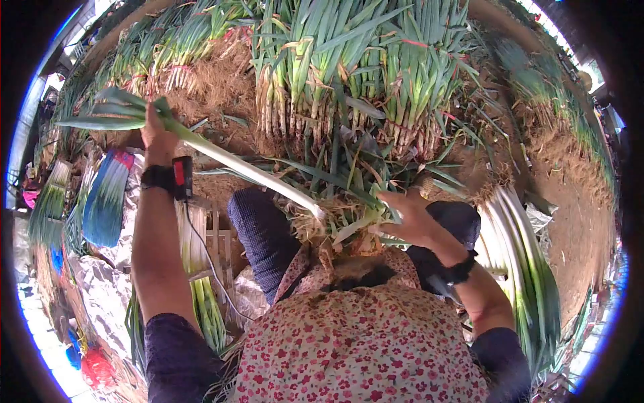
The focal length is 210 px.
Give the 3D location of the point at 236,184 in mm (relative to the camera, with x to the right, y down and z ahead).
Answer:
(-405, -112, 928)

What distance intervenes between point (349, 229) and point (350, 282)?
1.340ft

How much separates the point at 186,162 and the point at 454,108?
4.410 ft

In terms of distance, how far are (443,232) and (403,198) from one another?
10.1cm

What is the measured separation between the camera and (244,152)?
936 mm

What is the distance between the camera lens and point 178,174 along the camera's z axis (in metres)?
0.259

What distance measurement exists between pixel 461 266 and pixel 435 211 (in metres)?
0.337

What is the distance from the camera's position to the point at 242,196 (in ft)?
1.497

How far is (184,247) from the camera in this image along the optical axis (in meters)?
0.560

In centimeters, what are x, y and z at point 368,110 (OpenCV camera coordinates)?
(20.5, -41.7, 79.9)

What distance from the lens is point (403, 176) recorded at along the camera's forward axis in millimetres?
860

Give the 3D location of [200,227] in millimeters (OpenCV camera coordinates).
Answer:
(-447, 72, 674)

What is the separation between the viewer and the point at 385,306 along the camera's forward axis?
207 millimetres

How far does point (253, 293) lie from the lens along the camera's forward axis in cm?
84.0

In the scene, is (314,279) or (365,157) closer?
(314,279)

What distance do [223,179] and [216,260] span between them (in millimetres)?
408

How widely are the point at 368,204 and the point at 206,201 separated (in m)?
0.607

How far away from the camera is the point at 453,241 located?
305 mm

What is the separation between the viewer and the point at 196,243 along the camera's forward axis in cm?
64.1
